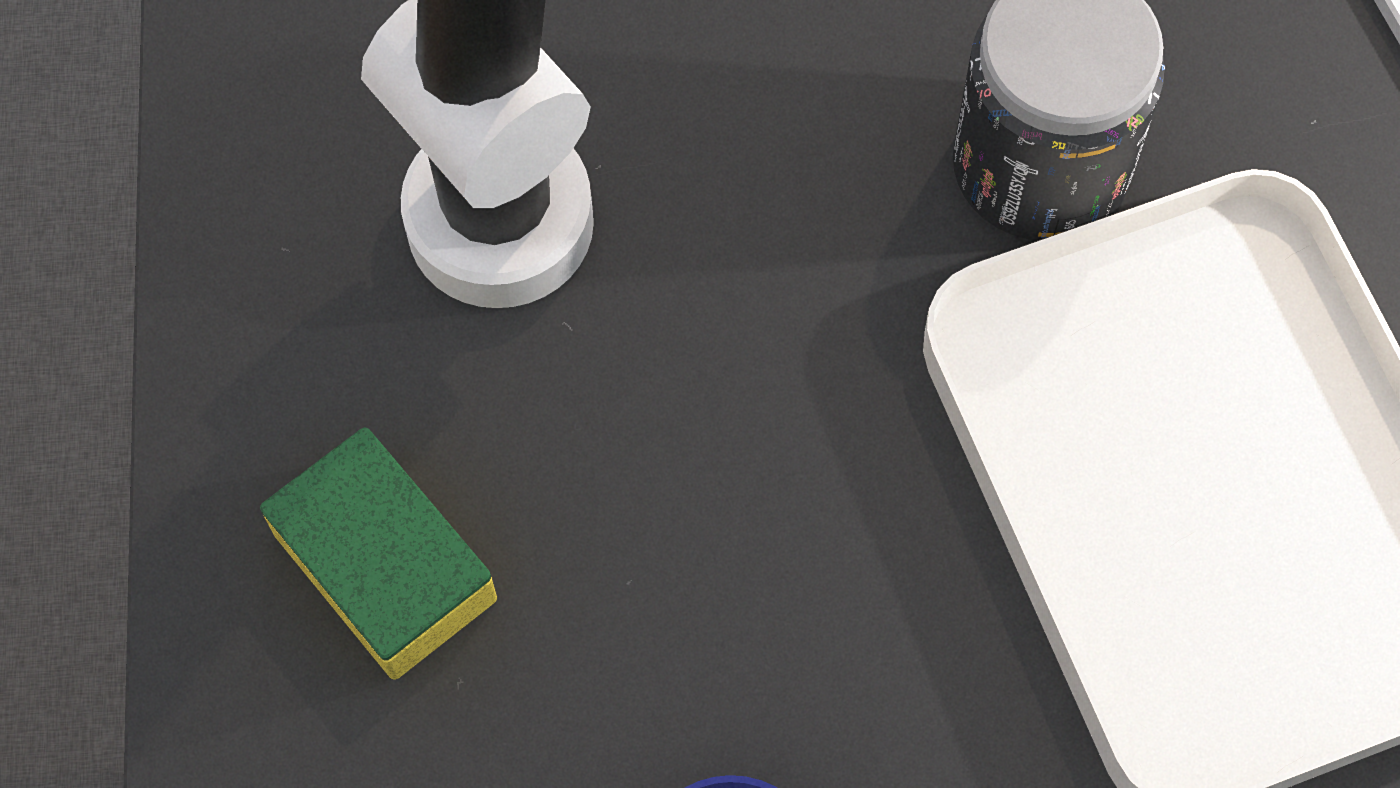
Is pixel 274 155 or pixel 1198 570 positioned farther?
pixel 274 155

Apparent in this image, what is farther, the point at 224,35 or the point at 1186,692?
the point at 224,35

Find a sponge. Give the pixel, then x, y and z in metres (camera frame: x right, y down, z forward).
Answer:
(379, 552), at (-0.145, 0.072, 1.107)

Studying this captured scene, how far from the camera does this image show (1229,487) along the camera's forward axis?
1153 millimetres

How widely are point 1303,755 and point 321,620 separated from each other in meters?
0.45

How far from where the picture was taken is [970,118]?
1148 mm

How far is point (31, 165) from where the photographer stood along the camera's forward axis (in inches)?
84.16

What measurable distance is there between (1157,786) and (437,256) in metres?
0.41

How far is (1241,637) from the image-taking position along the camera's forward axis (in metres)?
1.12

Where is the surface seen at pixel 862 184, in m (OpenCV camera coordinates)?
(0.081, -0.104, 1.218)

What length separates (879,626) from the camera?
113.2 centimetres

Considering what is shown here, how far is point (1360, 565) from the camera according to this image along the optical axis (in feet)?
3.73

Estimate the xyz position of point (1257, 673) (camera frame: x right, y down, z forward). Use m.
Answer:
(0.254, 0.127, 1.119)

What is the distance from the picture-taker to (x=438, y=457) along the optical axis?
3.823ft

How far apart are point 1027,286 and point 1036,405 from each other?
2.45 inches

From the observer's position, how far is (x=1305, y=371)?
1175 millimetres

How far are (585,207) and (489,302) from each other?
0.07 m
